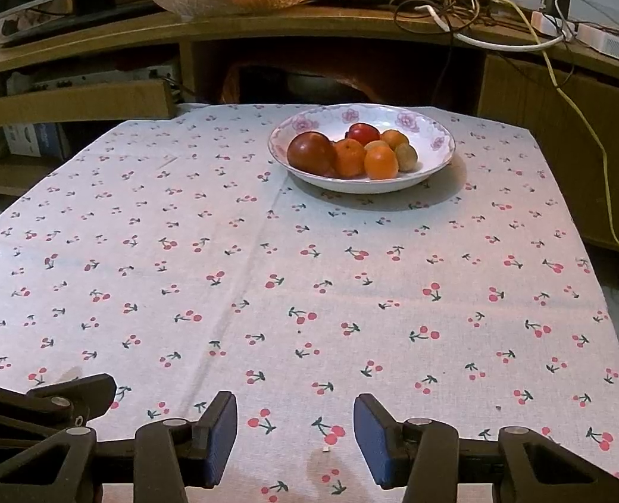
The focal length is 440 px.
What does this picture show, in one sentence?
It shows a floral dish of round, colorful produce on a table with a cherry-print cloth, with dark gripper fingers in the foreground.
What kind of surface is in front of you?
A table covered with a patterned cloth.
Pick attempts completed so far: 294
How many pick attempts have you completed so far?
I have completed 294 pick attempts so far.
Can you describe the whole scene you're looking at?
I see a table covered with a pale cloth printed with small red cherries and green leaves. Near the far side sits a white dish with a floral pattern, holding several round fruits or vegetables in red, orange and brown tones. Behind the table is wooden furniture with some cables on it, and dark gripper parts show at the bottom of my view.
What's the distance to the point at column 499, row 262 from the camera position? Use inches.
12.4 in
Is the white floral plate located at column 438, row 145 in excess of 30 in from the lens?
no
